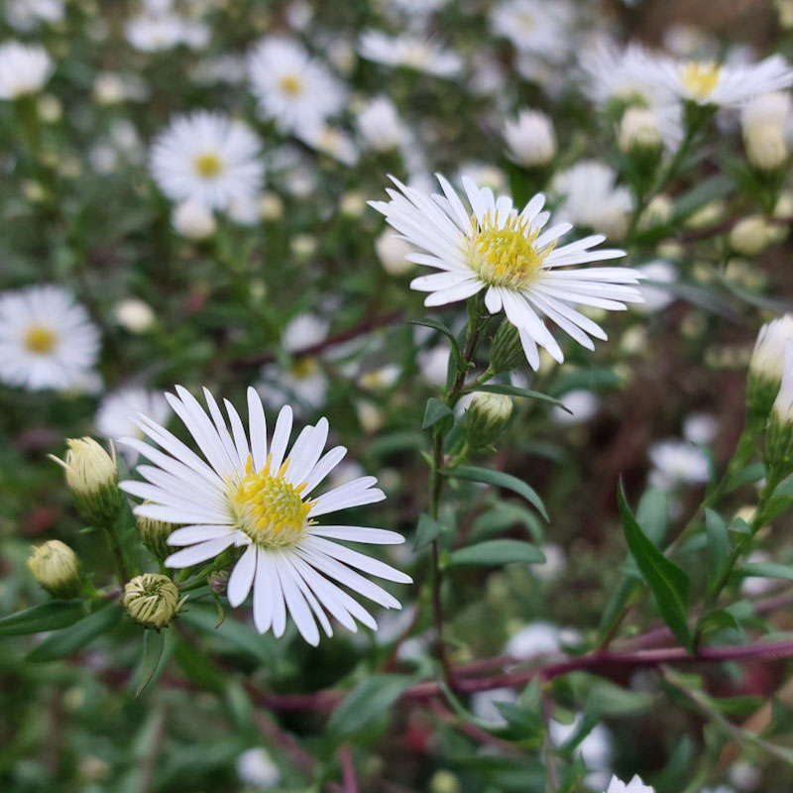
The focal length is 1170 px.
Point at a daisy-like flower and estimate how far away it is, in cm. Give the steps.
Location: (263, 514)
Edge pixels: (140, 415), (376, 623)
Size in pixels = √((376 - 140)² + (623 - 415)²) = 315 px
Actual size ≈ 2.6 cm
Depth = focal length × actual size / size in pixels = 1170 × 2.6 / 315 = 9.7 cm
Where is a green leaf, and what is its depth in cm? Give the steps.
Location: (659, 575)
Edge pixels: (620, 482), (691, 648)
Size in pixels = √((691 - 620)² + (648 - 482)²) = 181 px
Actual size ≈ 1.6 cm
Depth = focal length × actual size / size in pixels = 1170 × 1.6 / 181 = 10.3 cm
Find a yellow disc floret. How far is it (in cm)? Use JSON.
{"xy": [270, 507], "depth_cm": 9.6}
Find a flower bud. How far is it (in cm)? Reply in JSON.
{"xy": [92, 480], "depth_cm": 9.8}
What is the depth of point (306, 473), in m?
0.101
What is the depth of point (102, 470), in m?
0.098
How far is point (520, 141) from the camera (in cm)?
13.5
